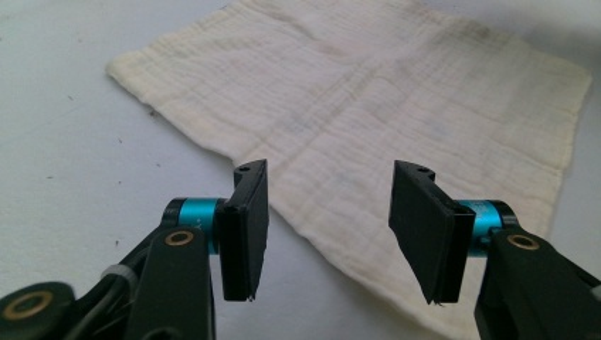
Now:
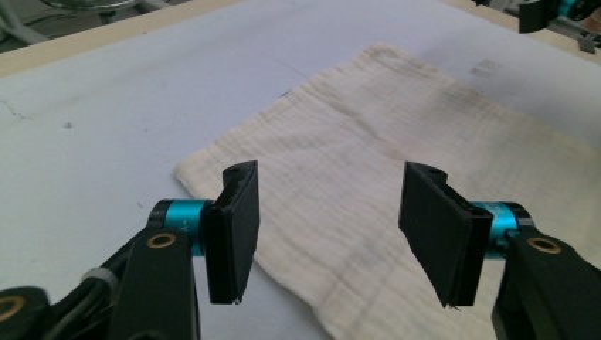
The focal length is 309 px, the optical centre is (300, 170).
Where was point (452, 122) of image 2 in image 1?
[391, 26]
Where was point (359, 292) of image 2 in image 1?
[283, 153]
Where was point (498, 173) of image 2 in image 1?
[430, 63]
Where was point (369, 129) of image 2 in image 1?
[306, 32]
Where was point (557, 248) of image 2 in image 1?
on the gripper
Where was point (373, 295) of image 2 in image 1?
[297, 154]
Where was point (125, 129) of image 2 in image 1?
[56, 38]
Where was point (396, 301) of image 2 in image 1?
[318, 157]
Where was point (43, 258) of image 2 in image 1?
out of view
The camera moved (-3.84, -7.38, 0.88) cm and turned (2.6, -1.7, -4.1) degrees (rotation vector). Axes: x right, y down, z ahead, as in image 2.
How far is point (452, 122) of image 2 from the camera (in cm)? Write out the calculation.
Same point in image 1: (391, 26)
Lens distortion: small
Corrected for the turn = (391, 26) rotated by (-2.6, 1.7, 4.1) degrees = (409, 48)
Parallax in y = 48 − 122 = -74 px
Pixels from centre = 48 − 170 = -122 px
Depth = (focal length × move down − pixels from centre × move ahead) / parallax = (309 × (-7.38) − (-122) × 0.88) / (-74) = (-2280.42 − (-107.36)) / (-74) = -2173.06 / (-74) = 29.4 cm
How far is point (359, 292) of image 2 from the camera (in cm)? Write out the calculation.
Same point in image 1: (283, 153)
Lens distortion: small
Corrected for the turn = (283, 153) rotated by (-2.6, 1.7, 4.1) degrees = (293, 166)
Parallax in y = 166 − 292 = -126 px
Pixels from centre = 166 − 170 = -4 px
Depth = (focal length × move down − pixels from centre × move ahead) / parallax = (309 × (-7.38) − (-4) × 0.88) / (-126) = (-2280.42 − (-3.52)) / (-126) = -2276.9 / (-126) = 18.1 cm
